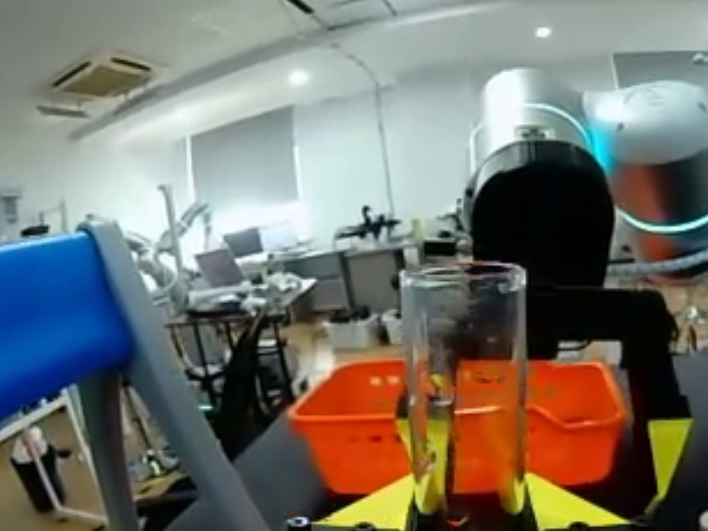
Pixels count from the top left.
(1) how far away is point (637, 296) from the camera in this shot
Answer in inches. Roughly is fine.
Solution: about 8 in
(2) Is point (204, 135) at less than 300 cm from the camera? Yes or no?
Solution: no
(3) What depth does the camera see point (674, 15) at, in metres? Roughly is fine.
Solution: about 3.10 m
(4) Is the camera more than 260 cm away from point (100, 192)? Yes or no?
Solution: yes
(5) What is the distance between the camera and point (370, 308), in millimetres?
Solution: about 4211 mm
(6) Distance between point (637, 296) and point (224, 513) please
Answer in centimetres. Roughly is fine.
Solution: about 24 cm
